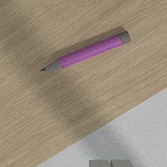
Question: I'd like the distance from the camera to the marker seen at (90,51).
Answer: It's roughly 39.7 cm from the lens.

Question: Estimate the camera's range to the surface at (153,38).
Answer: I'd estimate 41.1 cm.

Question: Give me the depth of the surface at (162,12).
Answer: Approximately 40.4 cm.

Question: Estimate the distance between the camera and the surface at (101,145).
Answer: I'd say 44.4 cm.

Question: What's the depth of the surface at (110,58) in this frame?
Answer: It's roughly 41.6 cm from the lens.

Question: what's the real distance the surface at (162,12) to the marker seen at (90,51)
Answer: It comes to 10.9 cm.

